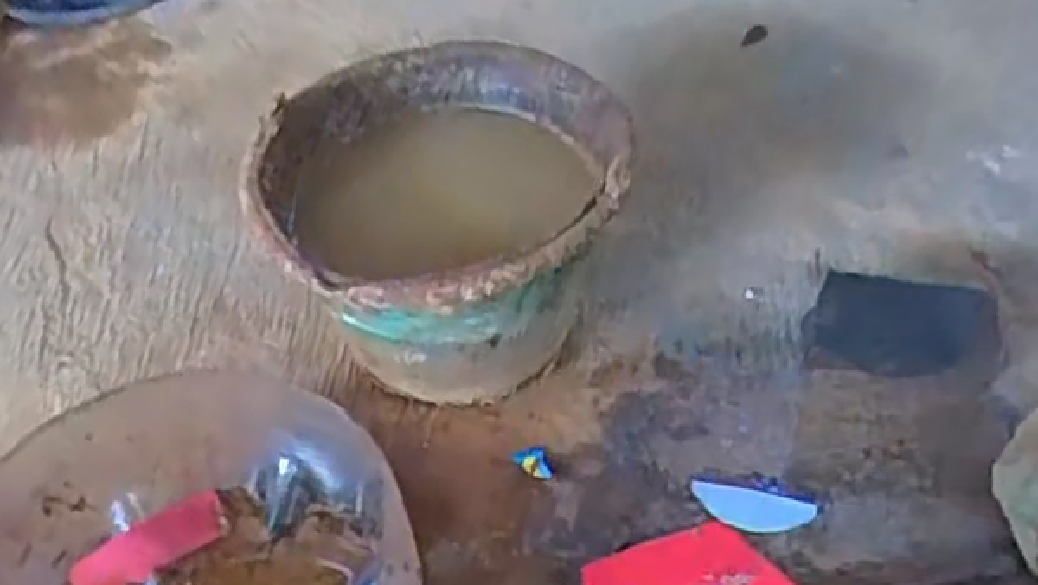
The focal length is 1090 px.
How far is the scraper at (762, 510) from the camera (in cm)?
68.4
